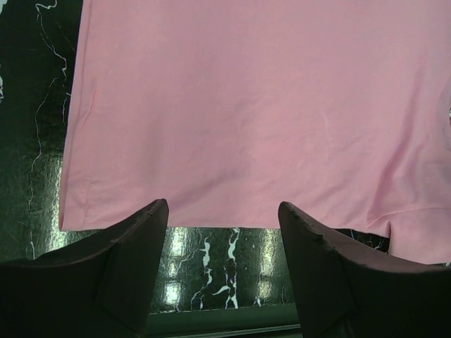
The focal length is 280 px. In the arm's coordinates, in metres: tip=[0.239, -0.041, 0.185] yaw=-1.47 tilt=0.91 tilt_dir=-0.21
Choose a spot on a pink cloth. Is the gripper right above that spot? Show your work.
Pink cloth: at (230, 108)
Going straight down, the gripper lands at: (167, 186)
Error right in the image ≈ 0.075 m
Error up in the image ≈ 0.094 m
Image right, in the arm's axes = (cos(yaw), sin(yaw)) = (cos(-1.47), sin(-1.47)) = (0.101, -0.995)
Image up, in the arm's axes = (-sin(yaw), cos(yaw)) = (0.995, 0.101)
Move = error right × image right + error up × image up = 0.075 × (0.101, -0.995) + 0.094 × (0.995, 0.101) = (0.101, -0.065) m
Target = tip + move = (0.239, -0.041) + (0.101, -0.065) = (0.340, -0.106) m
Distance to move = √(0.101² + (-0.065)²) = 0.120 m
Lined up (within 0.02 m)? 0.120 ≥ 0.02, so no
